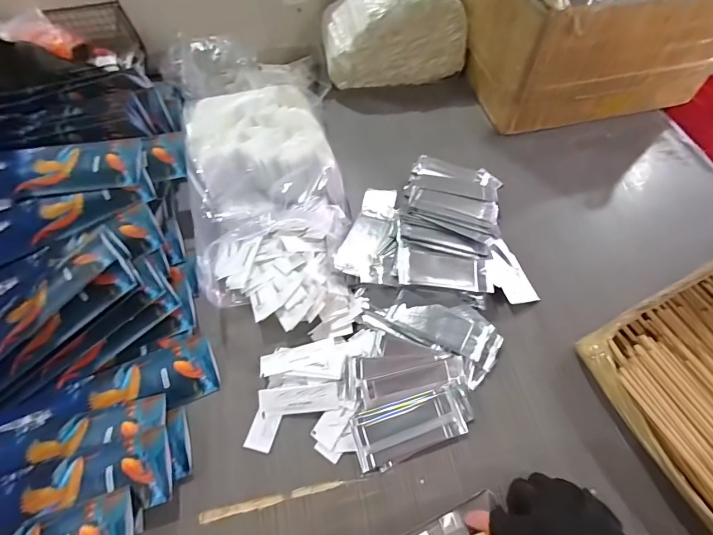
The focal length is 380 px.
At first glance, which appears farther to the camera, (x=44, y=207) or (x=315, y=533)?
(x=44, y=207)

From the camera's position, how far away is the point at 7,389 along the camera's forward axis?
47.5cm

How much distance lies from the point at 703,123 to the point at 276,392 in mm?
1766

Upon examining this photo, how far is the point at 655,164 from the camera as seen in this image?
63.2 centimetres

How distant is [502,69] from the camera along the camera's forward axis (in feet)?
2.005

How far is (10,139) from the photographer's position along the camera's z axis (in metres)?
0.580

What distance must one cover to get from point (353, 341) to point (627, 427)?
0.325 meters

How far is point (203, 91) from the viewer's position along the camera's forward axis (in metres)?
0.667

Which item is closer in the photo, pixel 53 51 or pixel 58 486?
pixel 58 486

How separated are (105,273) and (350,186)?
1.227 feet

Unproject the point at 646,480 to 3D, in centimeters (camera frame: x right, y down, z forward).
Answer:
(31.4, 23.0, 39.6)

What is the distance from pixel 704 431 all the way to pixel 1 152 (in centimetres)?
93.6

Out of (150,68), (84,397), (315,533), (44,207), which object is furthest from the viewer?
(150,68)

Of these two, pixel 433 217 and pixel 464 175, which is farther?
pixel 464 175

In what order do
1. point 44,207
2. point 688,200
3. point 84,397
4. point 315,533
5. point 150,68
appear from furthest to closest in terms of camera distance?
point 150,68
point 688,200
point 44,207
point 84,397
point 315,533

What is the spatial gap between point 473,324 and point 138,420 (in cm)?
40.0

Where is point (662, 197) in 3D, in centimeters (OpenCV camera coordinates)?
(51.2, -11.7, 60.0)

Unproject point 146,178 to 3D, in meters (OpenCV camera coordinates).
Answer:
(-0.288, -0.124, 0.555)

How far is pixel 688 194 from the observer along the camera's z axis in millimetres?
597

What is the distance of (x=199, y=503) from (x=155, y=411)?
0.363ft

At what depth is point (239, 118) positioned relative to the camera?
59.5cm

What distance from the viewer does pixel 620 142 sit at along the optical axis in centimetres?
65.0

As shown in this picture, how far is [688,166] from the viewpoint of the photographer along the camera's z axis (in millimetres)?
616
